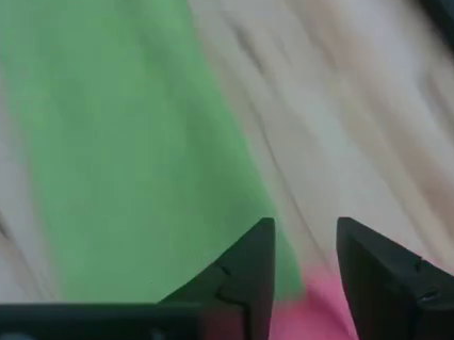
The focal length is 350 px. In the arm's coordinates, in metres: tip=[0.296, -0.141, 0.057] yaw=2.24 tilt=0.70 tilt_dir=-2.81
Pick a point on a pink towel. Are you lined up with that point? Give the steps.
Pink towel: at (315, 318)
Where the gripper would land if it went straight down: (254, 246)
Gap right in the picture ≈ 0.030 m
Gap up in the picture ≈ -0.034 m
Picture right, in the arm's axes = (cos(yaw), sin(yaw)) = (cos(2.24), sin(2.24)) = (-0.620, 0.784)
Picture up, in the arm's axes = (-sin(yaw), cos(yaw)) = (-0.784, -0.620)
Move = gap right × picture right + gap up × picture up = 0.030 × (-0.620, 0.784) + (-0.034) × (-0.784, -0.620) = (0.008, 0.045) m
New position = tip + move = (0.296, -0.141) + (0.008, 0.045) = (0.304, -0.096) m
Distance to move = √(0.008² + 0.045²) = 0.046 m
Lined up (within 0.02 m)? 0.046 ≥ 0.02, so no
